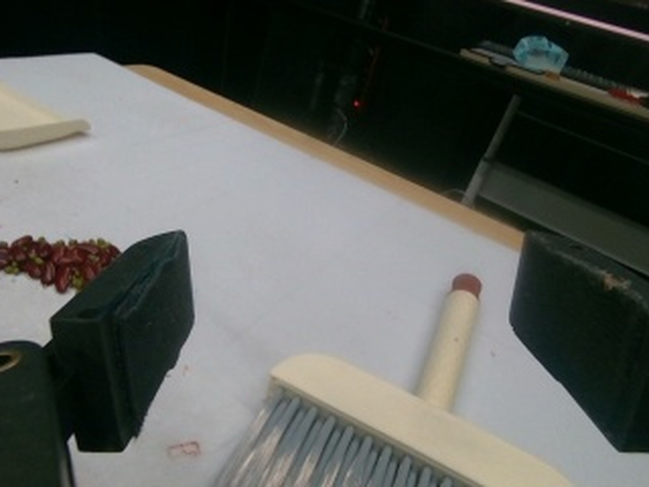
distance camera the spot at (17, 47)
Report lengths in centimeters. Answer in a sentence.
From the viewpoint of this photo, the spot at (17, 47) is 116.3 centimeters away.
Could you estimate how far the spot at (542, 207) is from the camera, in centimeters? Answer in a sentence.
Measured from the camera, the spot at (542, 207) is 167.0 centimeters away.
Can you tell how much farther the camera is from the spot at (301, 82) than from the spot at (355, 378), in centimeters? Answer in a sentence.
The spot at (301, 82) is more remote from the camera than the spot at (355, 378) by 140.6 centimeters.
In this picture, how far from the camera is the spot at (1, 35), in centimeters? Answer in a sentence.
The spot at (1, 35) sits 111.8 centimeters from the camera.
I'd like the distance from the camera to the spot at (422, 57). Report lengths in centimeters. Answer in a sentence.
Measured from the camera, the spot at (422, 57) is 111.2 centimeters away.
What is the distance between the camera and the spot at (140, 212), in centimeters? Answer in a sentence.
The spot at (140, 212) is at a depth of 34.4 centimeters.
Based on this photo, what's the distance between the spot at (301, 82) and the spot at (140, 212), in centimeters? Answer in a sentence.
Going straight from the spot at (301, 82) to the spot at (140, 212) covers 142.0 centimeters.
